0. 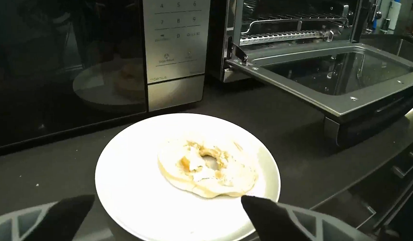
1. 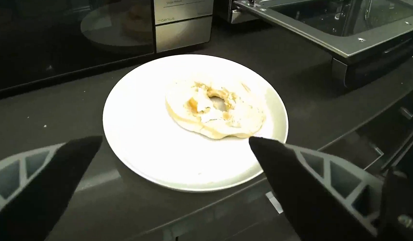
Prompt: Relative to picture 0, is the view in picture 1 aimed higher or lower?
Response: Lower

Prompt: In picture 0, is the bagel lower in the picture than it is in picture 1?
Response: Yes

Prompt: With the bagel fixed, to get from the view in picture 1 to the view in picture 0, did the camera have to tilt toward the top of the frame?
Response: Yes

